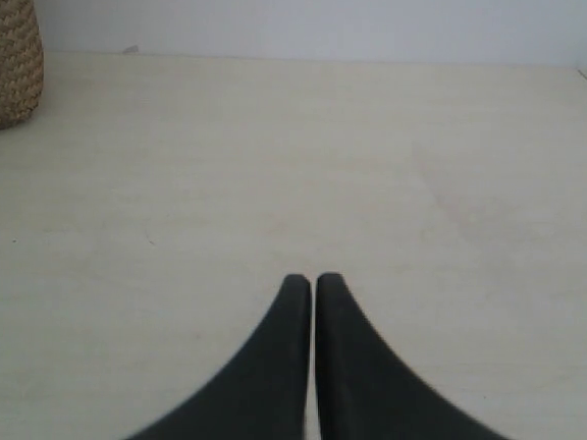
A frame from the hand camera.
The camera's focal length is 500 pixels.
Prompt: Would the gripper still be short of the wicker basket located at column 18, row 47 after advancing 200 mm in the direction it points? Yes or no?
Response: Yes.

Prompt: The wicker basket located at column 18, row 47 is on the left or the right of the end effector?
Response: Left.

